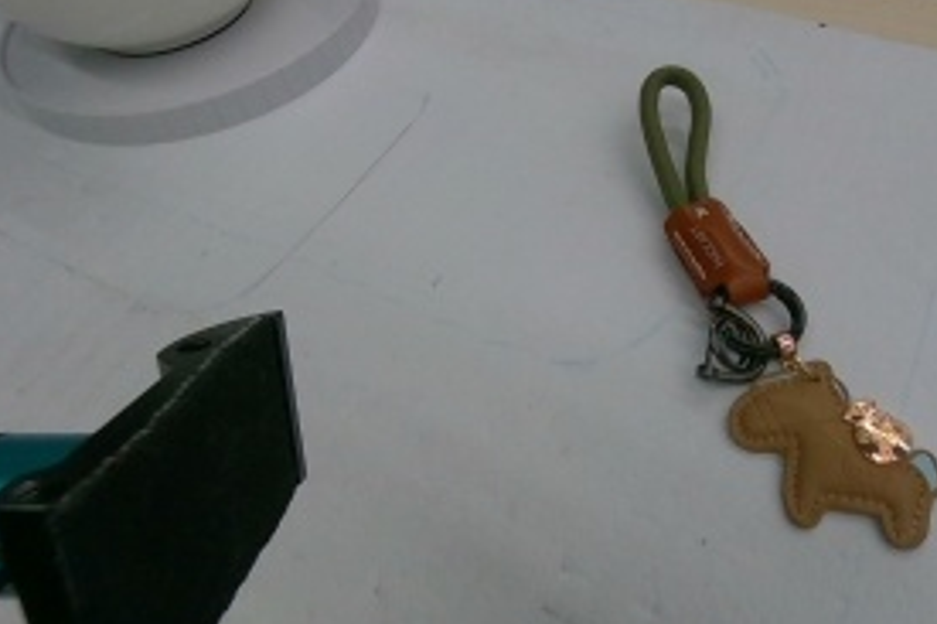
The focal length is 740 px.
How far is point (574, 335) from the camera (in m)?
0.23
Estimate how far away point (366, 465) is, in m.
0.21
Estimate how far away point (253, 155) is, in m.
0.29
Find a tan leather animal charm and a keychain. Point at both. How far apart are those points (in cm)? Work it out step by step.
Tan leather animal charm: at (792, 417), depth ≈ 20.6 cm
Keychain: at (856, 468), depth ≈ 19.6 cm
Offset across the image ≈ 1.9 cm
Depth offset = 20.6 − 19.6 = 1.0 cm
Straight-line distance = √(offset across the image² + depth offset²) = √(1.9² + 1.0²) = 2.1 cm
